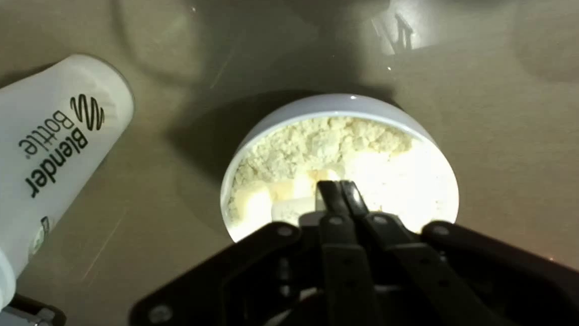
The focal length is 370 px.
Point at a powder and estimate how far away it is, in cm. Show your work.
Position in the image: (353, 149)
Opposite edges: (234, 179), (438, 172)
Apparent size = sqrt((438 - 234)^2 + (179 - 172)^2) = 204 px
Physical size: about 13.4 cm
Depth = focal length * physical size / apparent size = 370 * 13.4 / 204 = 24.3 cm
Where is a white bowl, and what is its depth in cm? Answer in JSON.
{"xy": [331, 105], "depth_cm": 22.3}
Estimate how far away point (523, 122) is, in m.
0.279
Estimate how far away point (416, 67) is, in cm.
26.3
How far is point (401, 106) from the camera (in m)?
0.281
